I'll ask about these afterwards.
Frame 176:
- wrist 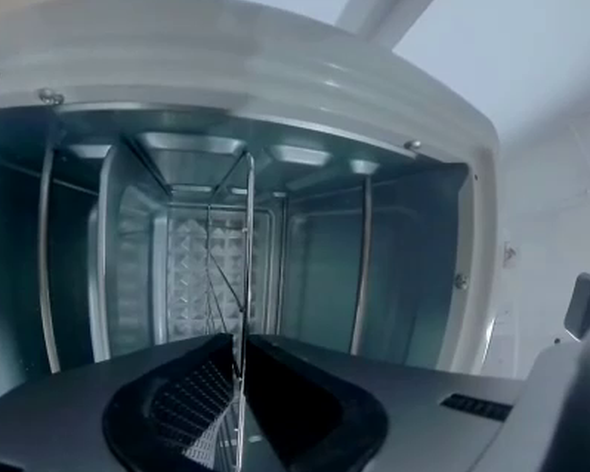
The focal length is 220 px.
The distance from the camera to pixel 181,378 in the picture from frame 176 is 6.3 centimetres.
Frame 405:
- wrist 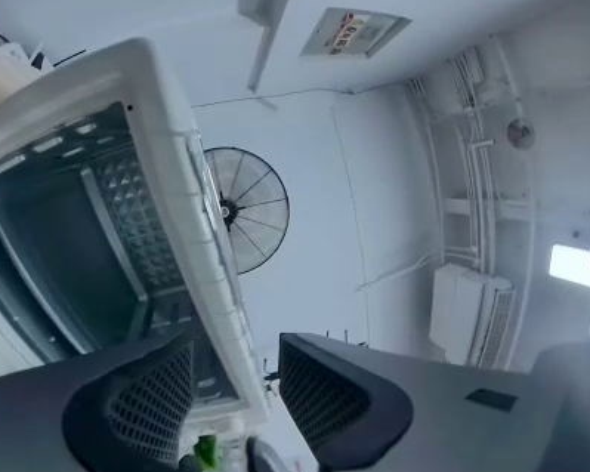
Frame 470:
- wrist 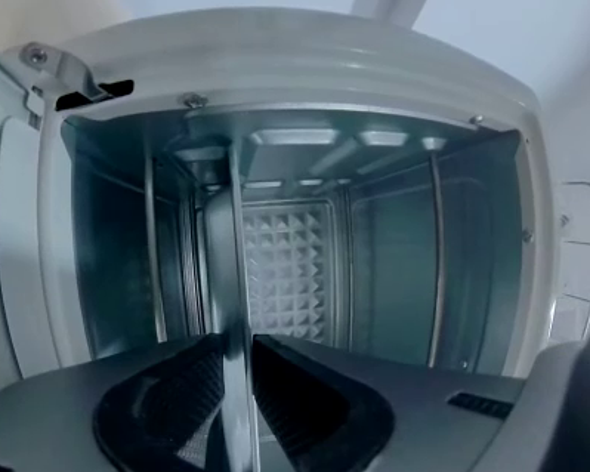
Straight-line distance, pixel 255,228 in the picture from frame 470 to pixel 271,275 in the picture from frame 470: 7.3 centimetres.
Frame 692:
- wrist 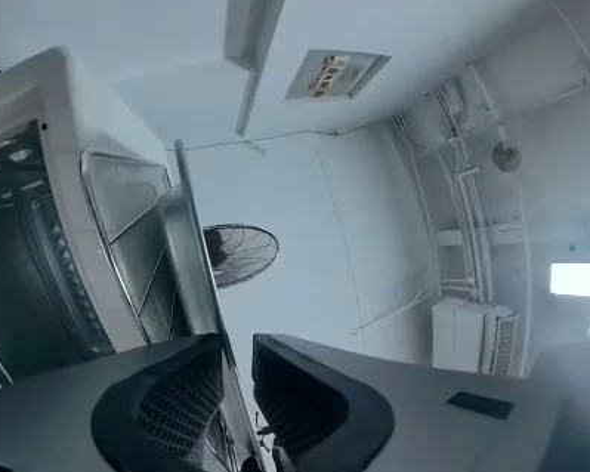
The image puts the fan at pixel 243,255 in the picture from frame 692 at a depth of 130.0 centimetres.
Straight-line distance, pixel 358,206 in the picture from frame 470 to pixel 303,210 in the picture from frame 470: 7.6 centimetres.
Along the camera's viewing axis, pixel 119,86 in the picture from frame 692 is 74.3 centimetres out.
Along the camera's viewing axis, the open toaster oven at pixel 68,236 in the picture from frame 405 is 21.3 centimetres out.
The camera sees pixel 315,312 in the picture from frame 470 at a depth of 34.5 centimetres.
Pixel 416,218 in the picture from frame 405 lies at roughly 222.8 centimetres from the camera.
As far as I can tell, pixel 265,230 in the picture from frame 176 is 32.1 centimetres from the camera.
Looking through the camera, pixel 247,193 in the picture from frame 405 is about 129.7 centimetres away.
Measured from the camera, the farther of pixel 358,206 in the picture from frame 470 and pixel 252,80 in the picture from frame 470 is pixel 358,206 in the picture from frame 470.
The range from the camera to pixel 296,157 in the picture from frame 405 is 172.7 centimetres.
